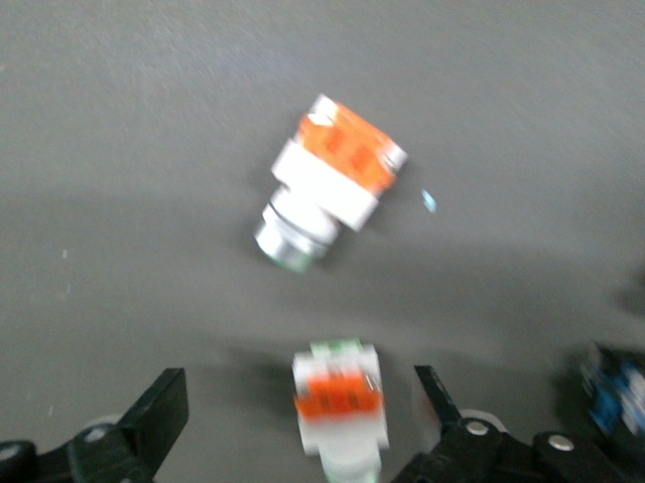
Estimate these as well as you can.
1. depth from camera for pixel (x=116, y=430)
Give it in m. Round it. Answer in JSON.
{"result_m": 0.11}
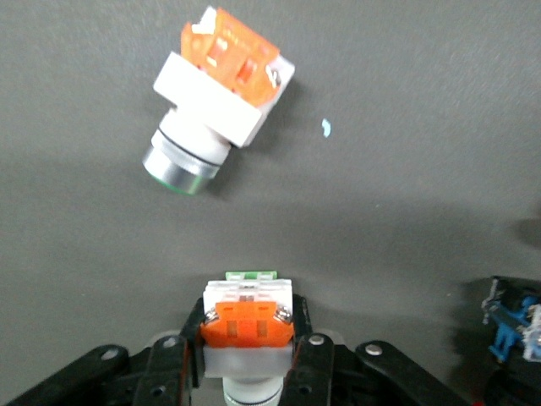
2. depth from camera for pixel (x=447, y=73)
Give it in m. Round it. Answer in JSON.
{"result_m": 0.14}
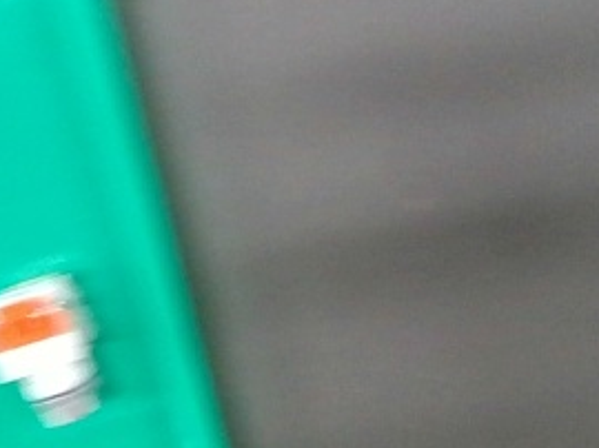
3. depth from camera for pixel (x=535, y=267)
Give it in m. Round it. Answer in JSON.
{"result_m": 0.40}
